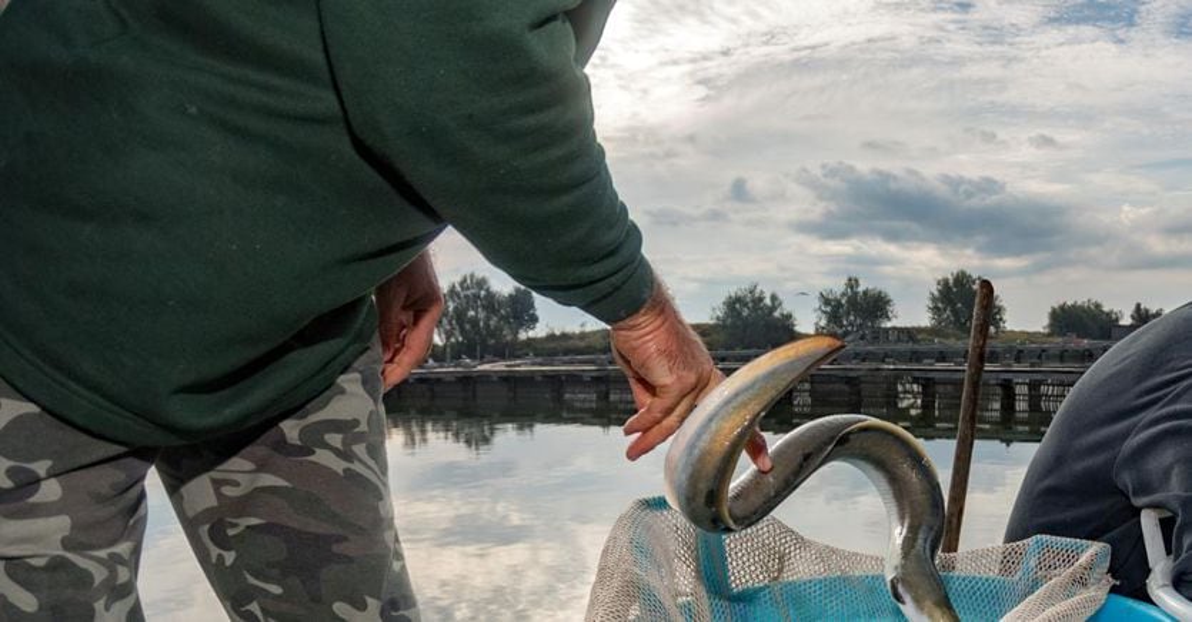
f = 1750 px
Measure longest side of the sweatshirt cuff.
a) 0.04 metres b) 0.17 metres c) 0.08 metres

c) 0.08 metres

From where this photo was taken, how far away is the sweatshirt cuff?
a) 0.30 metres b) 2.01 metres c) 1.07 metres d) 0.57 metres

b) 2.01 metres

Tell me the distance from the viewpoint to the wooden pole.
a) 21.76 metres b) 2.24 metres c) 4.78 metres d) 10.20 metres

c) 4.78 metres

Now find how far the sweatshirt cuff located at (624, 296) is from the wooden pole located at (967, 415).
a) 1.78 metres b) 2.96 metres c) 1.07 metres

b) 2.96 metres

